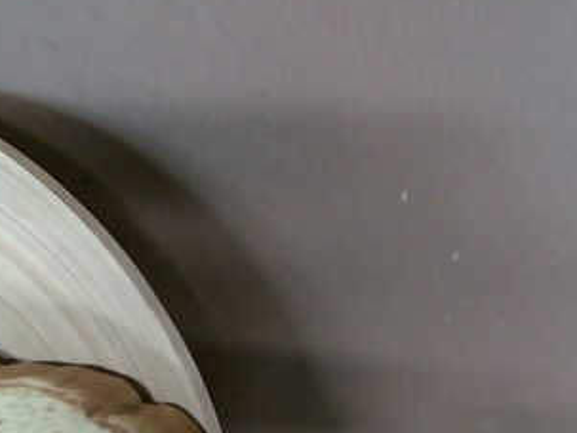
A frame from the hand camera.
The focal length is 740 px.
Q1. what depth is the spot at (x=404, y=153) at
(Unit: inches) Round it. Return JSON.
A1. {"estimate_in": 9}

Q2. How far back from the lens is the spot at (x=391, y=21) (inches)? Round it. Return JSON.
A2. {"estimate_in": 9}

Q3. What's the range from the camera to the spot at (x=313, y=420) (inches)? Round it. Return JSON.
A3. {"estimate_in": 10}

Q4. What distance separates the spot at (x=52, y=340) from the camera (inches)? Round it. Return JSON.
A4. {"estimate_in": 10}

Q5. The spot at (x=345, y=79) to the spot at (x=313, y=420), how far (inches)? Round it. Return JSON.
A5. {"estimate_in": 5}

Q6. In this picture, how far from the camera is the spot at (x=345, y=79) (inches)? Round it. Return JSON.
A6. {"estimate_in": 9}

